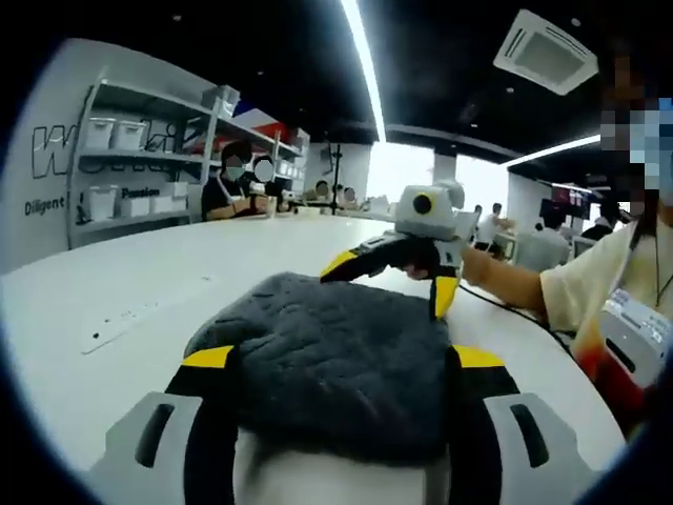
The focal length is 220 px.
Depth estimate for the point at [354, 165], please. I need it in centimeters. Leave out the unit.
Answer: 601.6
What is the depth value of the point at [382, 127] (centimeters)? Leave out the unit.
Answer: 433.1
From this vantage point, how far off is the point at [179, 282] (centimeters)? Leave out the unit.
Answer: 30.9
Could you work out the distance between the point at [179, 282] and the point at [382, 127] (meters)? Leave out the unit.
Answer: 5.053
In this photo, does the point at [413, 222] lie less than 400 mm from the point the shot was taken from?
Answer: yes
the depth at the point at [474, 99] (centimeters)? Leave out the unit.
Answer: 262.5
